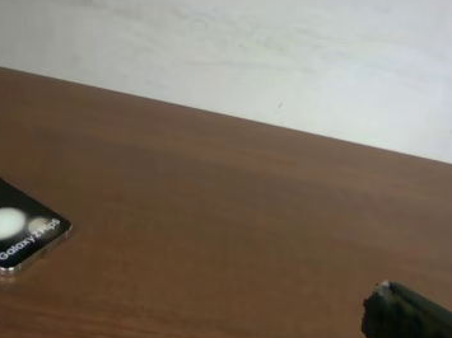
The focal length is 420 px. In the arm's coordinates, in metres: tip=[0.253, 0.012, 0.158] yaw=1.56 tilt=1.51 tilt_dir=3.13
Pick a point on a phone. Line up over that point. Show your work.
Phone: pixel (8, 225)
Going straight down, the gripper lands: below the picture
Offset right in the picture ≈ -0.115 m
Offset up in the picture ≈ 0.194 m
Picture right, in the arm's axes = (cos(yaw), sin(yaw)) = (cos(1.56), sin(1.56)) = (0.011, 1.000)
Picture up, in the arm's axes = (-sin(yaw), cos(yaw)) = (-1.000, 0.011)
Move = offset right × picture right + offset up × picture up = -0.115 × (0.011, 1.000) + 0.194 × (-1.000, 0.011) = (-0.195, -0.113) m
Target = tip + move = (0.253, 0.012) + (-0.195, -0.113) = (0.058, -0.101) m
Length of the move = √((-0.195)² + (-0.113)²) = 0.225 m
Already lined up (within 0.02 m)? 0.225 ≥ 0.02, so no
